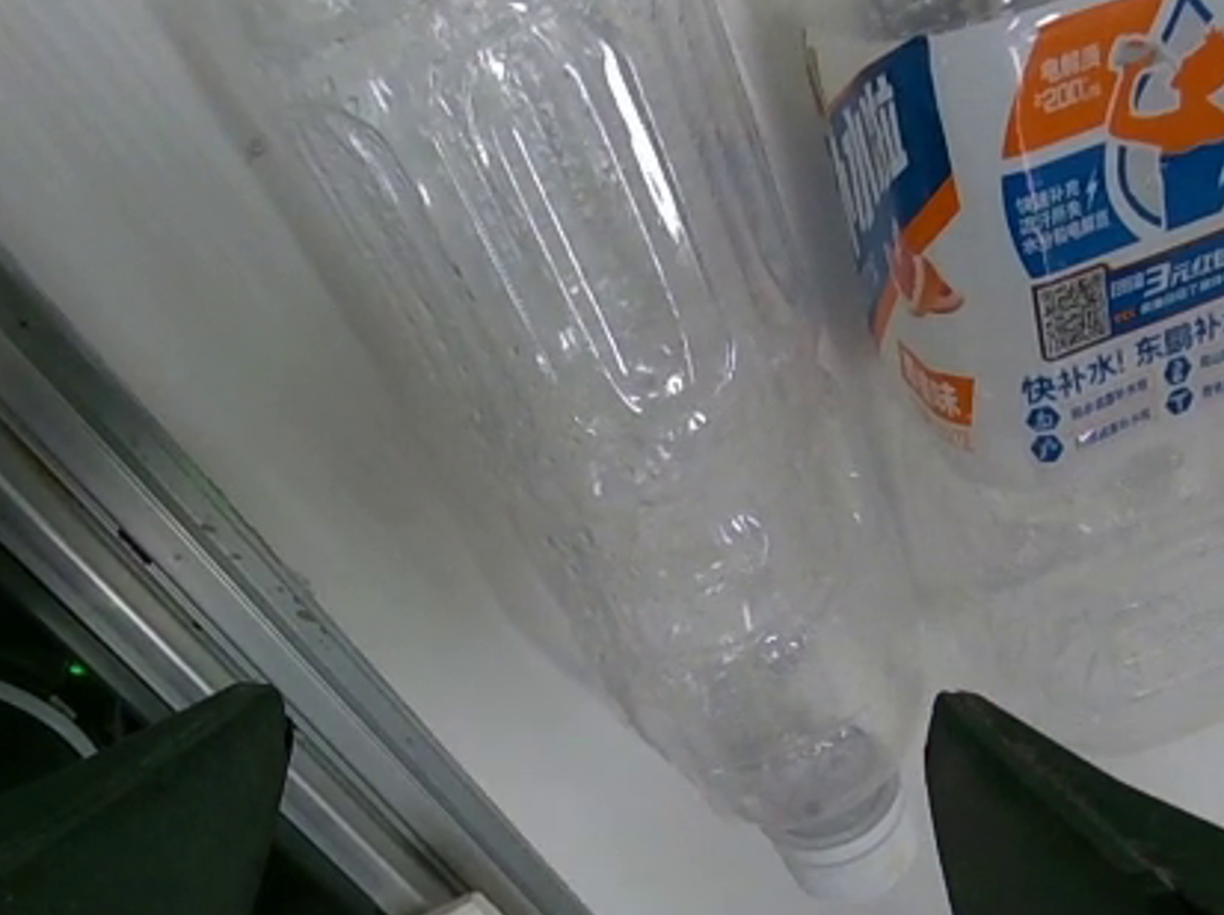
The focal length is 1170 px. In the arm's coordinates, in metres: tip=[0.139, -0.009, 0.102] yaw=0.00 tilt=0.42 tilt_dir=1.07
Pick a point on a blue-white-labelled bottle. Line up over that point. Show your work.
Blue-white-labelled bottle: at (1109, 247)
Where the gripper would land: (543, 523)
Gap right in the image ~ 0.079 m
Gap up in the image ~ 0.049 m
Image right, in the arm's axes = (cos(yaw), sin(yaw)) = (cos(0.00), sin(0.00)) = (1.000, 0.000)
Image up, in the arm's axes = (-sin(yaw), cos(yaw)) = (0.000, 1.000)
Move = gap right * image right + gap up * image up = 0.079 * (1.000, 0.000) + 0.049 * (0.000, 1.000) = (0.079, 0.049) m
Goal = tip + move = (0.139, -0.009) + (0.079, 0.049) = (0.218, 0.040) m
Length of the move = sqrt(0.079**2 + 0.049**2) = 0.093 m
Lined up before moving (within 0.02 m)? 0.093 >= 0.02, so no
